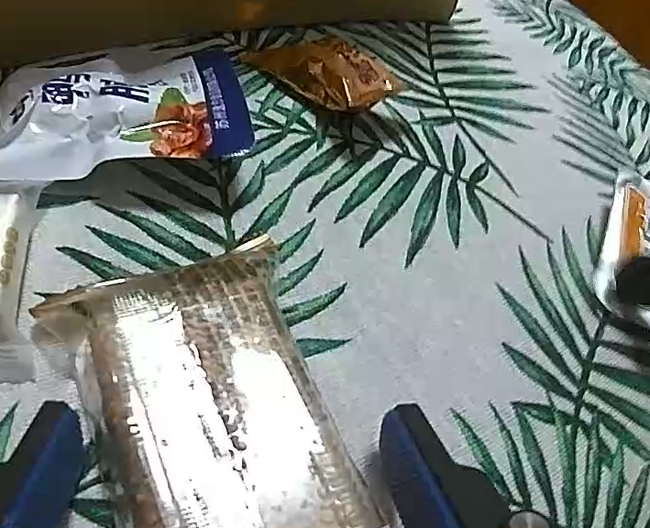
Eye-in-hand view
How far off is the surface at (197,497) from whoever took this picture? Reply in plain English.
The surface at (197,497) is at a depth of 97 millimetres.
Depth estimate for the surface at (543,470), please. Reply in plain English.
The camera is separated from the surface at (543,470) by 137 millimetres.
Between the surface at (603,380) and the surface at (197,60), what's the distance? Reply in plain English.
The actual distance between the surface at (603,380) and the surface at (197,60) is close to 179 millimetres.
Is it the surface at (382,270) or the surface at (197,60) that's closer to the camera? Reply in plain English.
Of the surface at (382,270) and the surface at (197,60), nearest the camera position is the surface at (382,270).
